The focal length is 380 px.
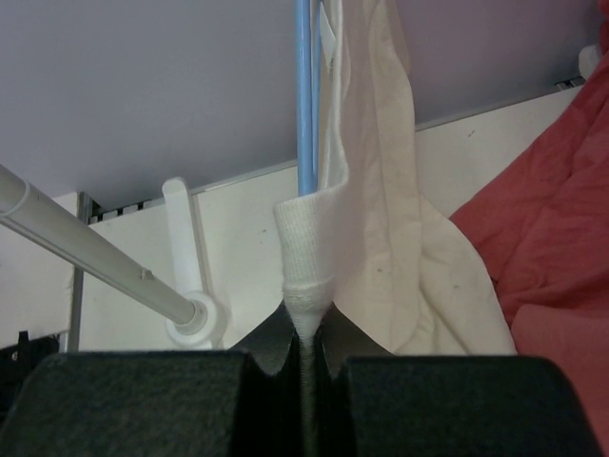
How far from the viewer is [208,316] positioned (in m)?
0.38

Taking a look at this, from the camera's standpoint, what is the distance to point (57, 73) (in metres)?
0.36

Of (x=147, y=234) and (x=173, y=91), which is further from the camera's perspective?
(x=147, y=234)

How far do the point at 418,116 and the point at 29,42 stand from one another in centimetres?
42.9

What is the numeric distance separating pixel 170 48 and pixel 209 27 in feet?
0.15

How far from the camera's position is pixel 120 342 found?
1.336 ft

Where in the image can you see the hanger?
(303, 95)

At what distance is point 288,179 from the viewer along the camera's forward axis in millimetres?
473

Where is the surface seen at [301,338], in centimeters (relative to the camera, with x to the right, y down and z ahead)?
(-0.3, 2.6, 9.2)

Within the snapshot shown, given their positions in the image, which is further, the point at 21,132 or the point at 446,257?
the point at 21,132

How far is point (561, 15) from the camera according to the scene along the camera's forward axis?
0.42 meters

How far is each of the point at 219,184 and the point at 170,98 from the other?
12.4cm

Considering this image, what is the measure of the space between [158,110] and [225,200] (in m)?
0.13

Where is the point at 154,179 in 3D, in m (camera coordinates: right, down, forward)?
(-0.218, -0.076, 0.516)

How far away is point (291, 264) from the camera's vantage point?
0.09 m

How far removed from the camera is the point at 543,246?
367 mm

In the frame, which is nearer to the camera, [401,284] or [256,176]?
[401,284]

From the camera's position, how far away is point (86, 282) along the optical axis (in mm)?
450
